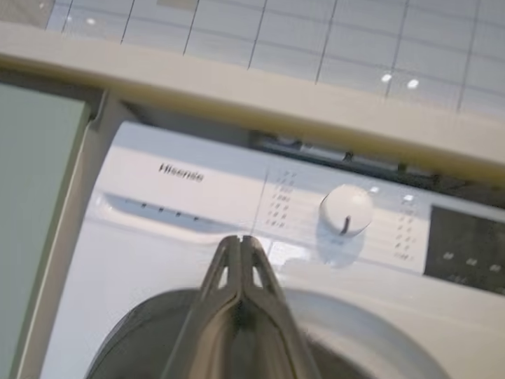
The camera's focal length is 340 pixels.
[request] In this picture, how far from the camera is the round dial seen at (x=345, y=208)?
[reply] approx. 36 centimetres
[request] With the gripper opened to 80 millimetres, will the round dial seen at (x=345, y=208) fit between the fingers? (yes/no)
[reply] yes
